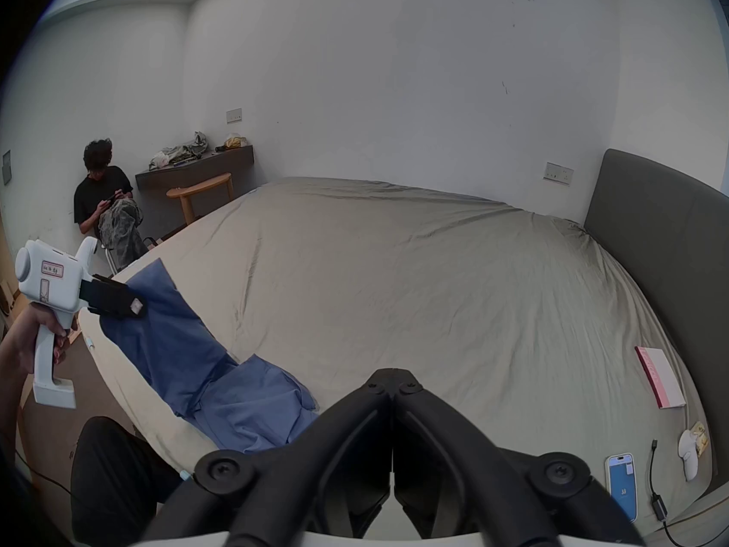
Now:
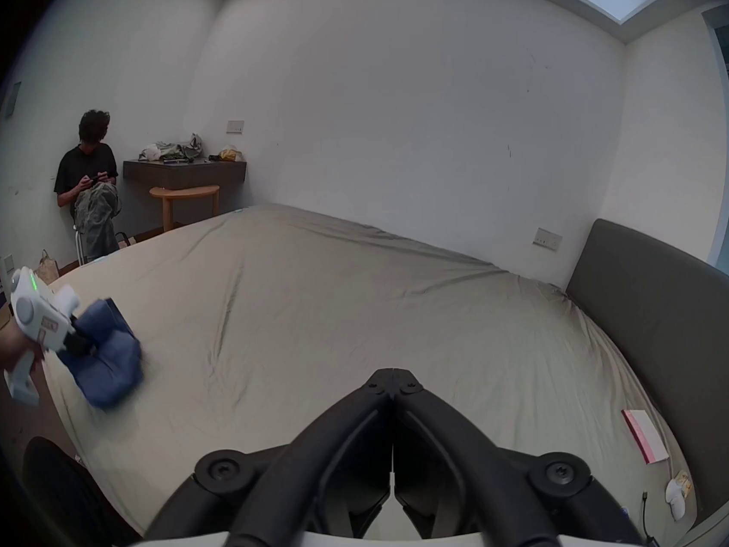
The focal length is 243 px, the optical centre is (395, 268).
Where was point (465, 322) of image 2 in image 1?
[469, 259]
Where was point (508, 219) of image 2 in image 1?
[515, 157]
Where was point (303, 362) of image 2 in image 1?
[314, 306]
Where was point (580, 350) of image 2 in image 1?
[593, 283]
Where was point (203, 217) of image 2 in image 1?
[221, 204]
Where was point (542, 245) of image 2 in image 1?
[553, 180]
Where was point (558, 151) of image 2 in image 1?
[556, 82]
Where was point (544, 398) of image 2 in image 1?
[547, 329]
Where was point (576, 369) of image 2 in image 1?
[587, 302]
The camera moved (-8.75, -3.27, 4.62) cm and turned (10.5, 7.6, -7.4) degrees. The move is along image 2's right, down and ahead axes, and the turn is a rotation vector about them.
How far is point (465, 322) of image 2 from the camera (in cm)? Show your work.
Match in image 1: (469, 259)
Lens distortion: small
Corrected for the turn = (469, 259) rotated by (-10.5, -7.6, 7.4) degrees = (433, 311)
Disparity in x = 433 - 465 = -32 px
Pixels from centre = 433 - 395 = 38 px
Depth = (focal length · move right - pixels from centre · move ahead) / disparity = (243 · (-8.75) - 38 · 4.62) / (-32) = (-2126.25 - 175.56) / (-32) = -2301.81 / (-32) = 71.9 cm
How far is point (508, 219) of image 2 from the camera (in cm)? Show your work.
Match in image 1: (515, 157)
Lens distortion: too large to triangulate
Depth ≈ 125.9 cm
